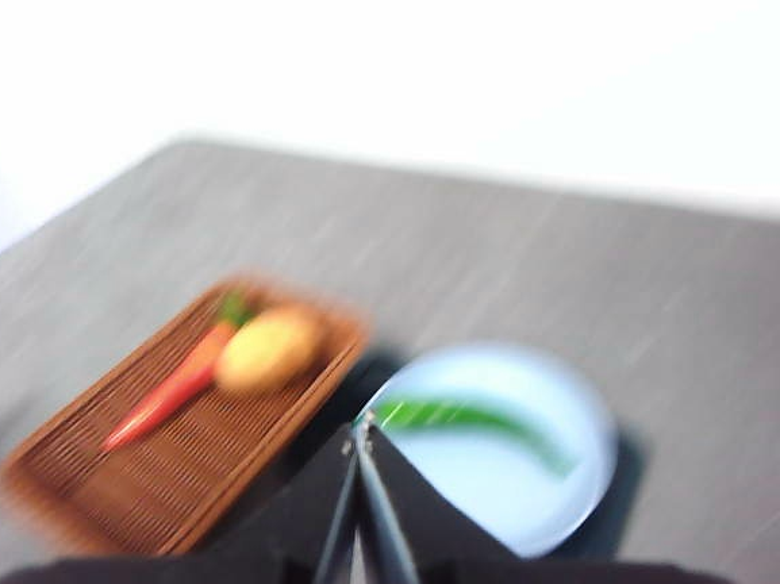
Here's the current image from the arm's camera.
1. Does the potato span more than 1.4 inches in width?
yes
2. To place the pepper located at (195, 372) at the horizontal centre of the image, should we move it left or right?
right
3. the spot where the pepper located at (195, 372) is: what camera-relative move (left/right, up/down, forward/back) gets the potato located at (276, 345) there? (in inches)
3.1 to the left, then 1.0 down, then 1.0 forward
